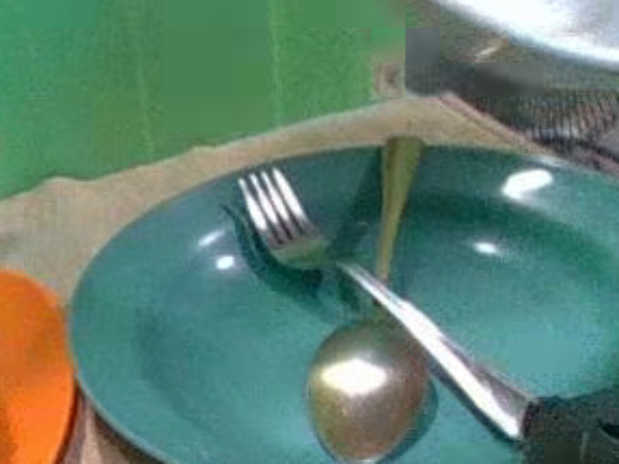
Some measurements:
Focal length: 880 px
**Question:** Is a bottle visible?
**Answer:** no

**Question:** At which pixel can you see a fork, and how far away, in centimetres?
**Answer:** [447, 359], 30.9 cm

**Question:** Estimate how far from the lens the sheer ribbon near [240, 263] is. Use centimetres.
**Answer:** I'd need a view that shows the sheer ribbon, and this one doesn't.

